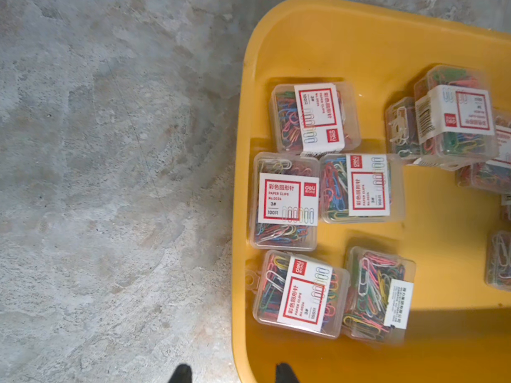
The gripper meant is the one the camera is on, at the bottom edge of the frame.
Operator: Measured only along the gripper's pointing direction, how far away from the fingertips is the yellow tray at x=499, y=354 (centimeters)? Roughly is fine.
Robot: 11 cm
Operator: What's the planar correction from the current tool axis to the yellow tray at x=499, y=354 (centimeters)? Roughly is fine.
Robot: 24 cm to the right / 13 cm down
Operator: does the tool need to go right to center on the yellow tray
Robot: yes
